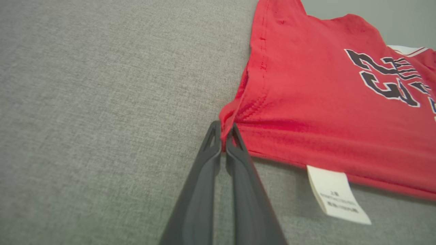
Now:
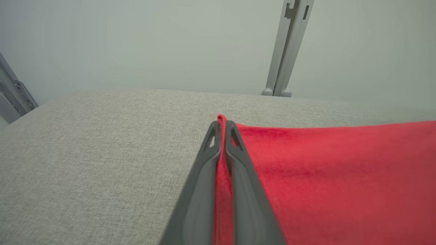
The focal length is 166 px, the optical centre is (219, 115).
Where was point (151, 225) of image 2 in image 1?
[175, 28]
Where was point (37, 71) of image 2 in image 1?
out of view
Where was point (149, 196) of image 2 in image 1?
[172, 15]
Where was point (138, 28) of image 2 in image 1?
out of view
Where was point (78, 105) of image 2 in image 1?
out of view
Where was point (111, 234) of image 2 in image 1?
[143, 25]
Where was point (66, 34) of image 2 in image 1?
out of view
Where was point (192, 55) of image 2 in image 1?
out of view
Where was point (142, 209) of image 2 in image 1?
[167, 20]
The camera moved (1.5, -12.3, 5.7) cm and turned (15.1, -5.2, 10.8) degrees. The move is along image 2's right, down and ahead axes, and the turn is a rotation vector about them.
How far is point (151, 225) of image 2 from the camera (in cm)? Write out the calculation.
In image 1: (175, 28)
Lens distortion: small
Corrected for the turn = (175, 28) rotated by (-15.1, 5.2, -10.8) degrees = (184, 86)
Shift in y = 86 − 225 = -139 px
Pixels from centre = 86 − 115 = -29 px
Depth = (focal length × move down − pixels from centre × move ahead) / shift = (166 × (-12.3) − (-29) × 5.7) / (-139) = (-2041.8 − (-165.3)) / (-139) = -1876.5 / (-139) = 13.5 cm
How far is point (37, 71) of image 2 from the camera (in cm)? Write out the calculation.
In image 1: out of view, so can't triangulate
Depth ≈ 58.1 cm
